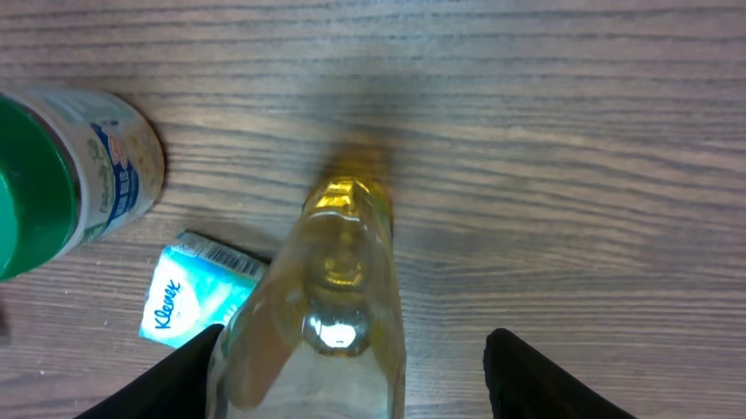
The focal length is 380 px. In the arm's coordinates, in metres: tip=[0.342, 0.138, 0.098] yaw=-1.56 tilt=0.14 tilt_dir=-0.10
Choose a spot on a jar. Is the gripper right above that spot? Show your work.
Jar: pixel (82, 153)
Where the gripper would land: (367, 217)
Gap right in the picture ≈ -0.102 m
Gap up in the picture ≈ 0.040 m
Picture right, in the arm's axes = (cos(yaw), sin(yaw)) = (cos(-1.56), sin(-1.56)) = (0.011, -1.000)
Picture up, in the arm's axes = (-sin(yaw), cos(yaw)) = (1.000, 0.011)
Move = gap right × picture right + gap up × picture up = -0.102 × (0.011, -1.000) + 0.040 × (1.000, 0.011) = (0.039, 0.102) m
Goal = tip + move = (0.342, 0.138) + (0.039, 0.102) = (0.381, 0.240) m
Length of the move = √(0.039² + 0.102²) = 0.109 m
Lined up (within 0.02 m)? 0.109 ≥ 0.02, so no
